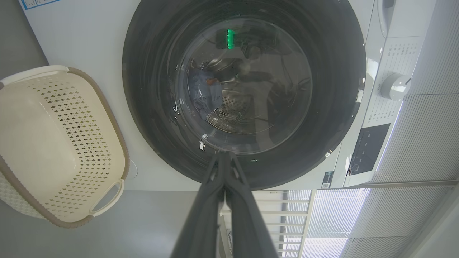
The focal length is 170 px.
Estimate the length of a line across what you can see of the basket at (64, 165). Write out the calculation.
Physical size ≈ 29.3 cm
Opposite edges: (64, 66), (64, 227)
Size in pixels = 227 − 66 = 161 px
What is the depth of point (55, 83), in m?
0.336
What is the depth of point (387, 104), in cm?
36.0
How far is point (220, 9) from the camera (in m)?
0.295
